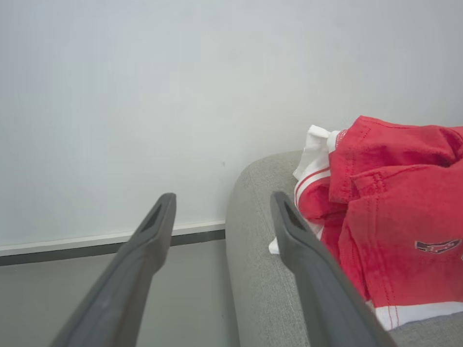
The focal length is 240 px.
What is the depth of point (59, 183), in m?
0.529
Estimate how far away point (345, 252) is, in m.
0.206
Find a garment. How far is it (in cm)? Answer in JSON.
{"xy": [425, 203], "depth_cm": 13.6}
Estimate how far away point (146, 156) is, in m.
0.525
